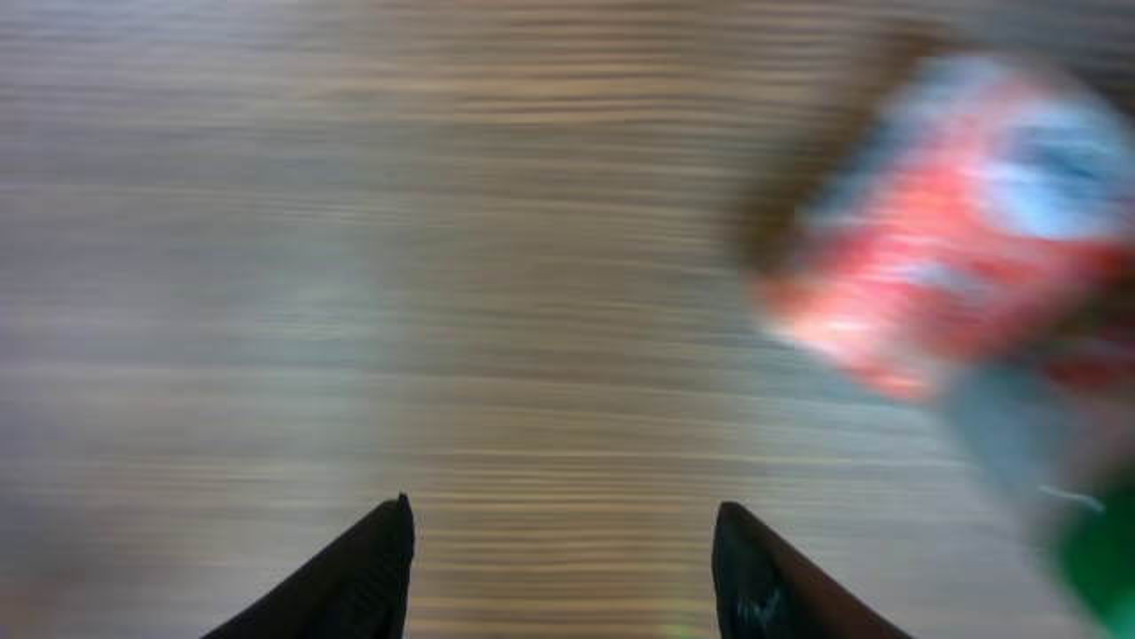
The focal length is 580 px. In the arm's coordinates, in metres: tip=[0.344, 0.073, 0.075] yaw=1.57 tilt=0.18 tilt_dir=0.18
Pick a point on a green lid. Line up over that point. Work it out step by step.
Green lid: at (1096, 549)
Going straight down, the gripper lands at: (553, 270)
Error right in the picture ≈ 0.112 m
Error up in the picture ≈ -0.024 m
Picture right, in the arm's axes = (cos(yaw), sin(yaw)) = (cos(1.57), sin(1.57)) = (0.001, 1.000)
Picture up, in the arm's axes = (-sin(yaw), cos(yaw)) = (-1.000, 0.001)
Move = error right × picture right + error up × picture up = 0.112 × (0.001, 1.000) + (-0.024) × (-1.000, 0.001) = (0.024, 0.112) m
Target = tip + move = (0.344, 0.073) + (0.024, 0.112) = (0.368, 0.185) m
Distance to move = √(0.024² + 0.112²) = 0.115 m
Lined up before moving (within 0.02 m)? 0.115 ≥ 0.02, so no
